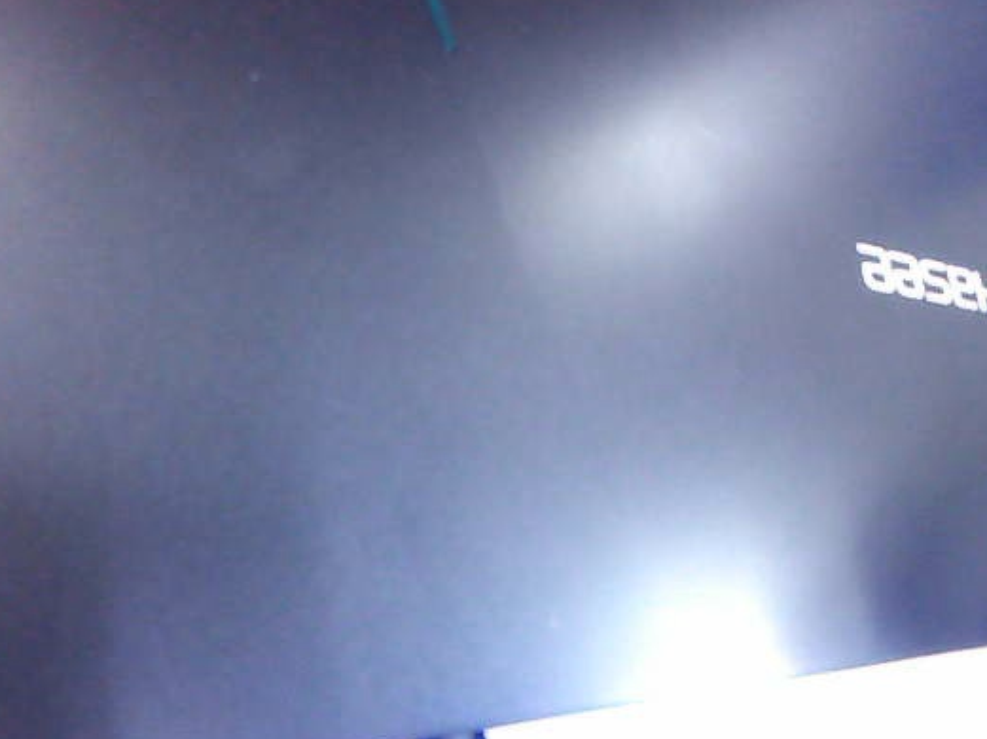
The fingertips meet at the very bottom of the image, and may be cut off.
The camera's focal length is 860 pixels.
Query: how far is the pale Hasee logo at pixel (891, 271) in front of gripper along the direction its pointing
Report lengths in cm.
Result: 9.3 centimeters
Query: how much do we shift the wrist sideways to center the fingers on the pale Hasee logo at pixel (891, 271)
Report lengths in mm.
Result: Right by 76 millimeters
